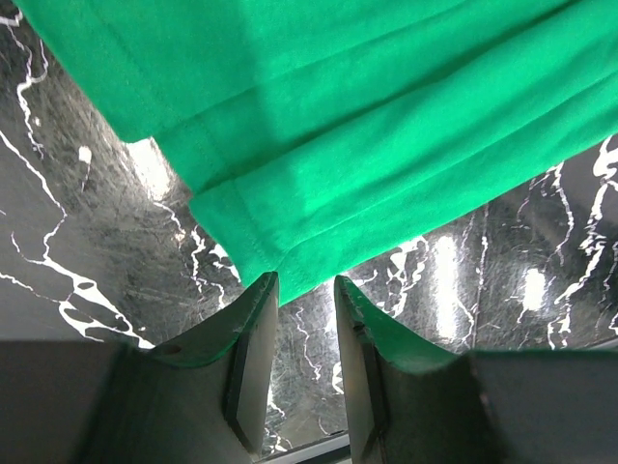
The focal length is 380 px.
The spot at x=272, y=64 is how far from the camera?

14.0 centimeters.

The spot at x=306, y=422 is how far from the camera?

28.0 centimeters.

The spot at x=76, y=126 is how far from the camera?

14.2 centimeters.

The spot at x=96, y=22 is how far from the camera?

12.1 centimeters.

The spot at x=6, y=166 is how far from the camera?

14.3 centimeters.

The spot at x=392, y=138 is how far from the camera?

16.4 centimeters.

